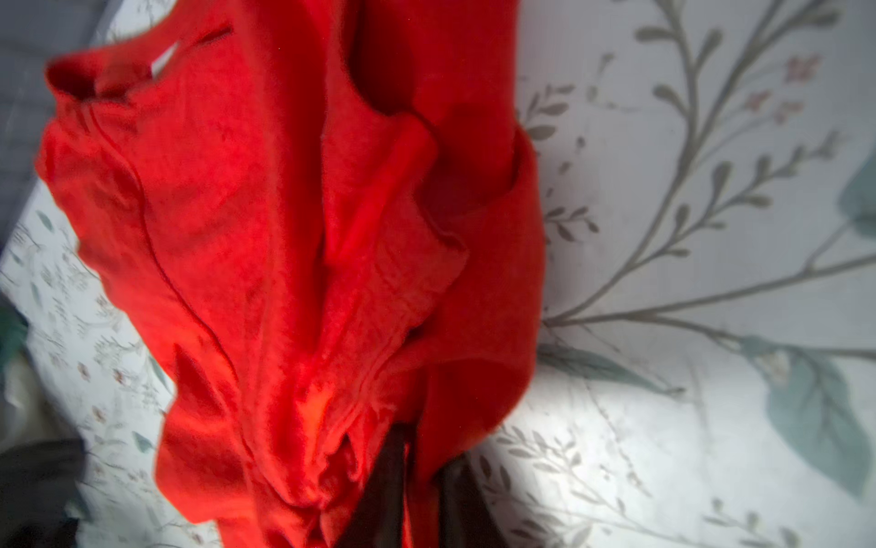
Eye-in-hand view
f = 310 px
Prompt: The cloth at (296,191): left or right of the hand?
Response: left

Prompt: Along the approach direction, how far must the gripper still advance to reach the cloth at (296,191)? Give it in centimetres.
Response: 4.4

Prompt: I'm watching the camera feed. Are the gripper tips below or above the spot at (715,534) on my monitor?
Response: above

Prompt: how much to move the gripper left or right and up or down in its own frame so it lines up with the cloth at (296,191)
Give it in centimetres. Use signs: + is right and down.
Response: [-4.1, -6.2]

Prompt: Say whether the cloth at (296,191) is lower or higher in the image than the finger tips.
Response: higher

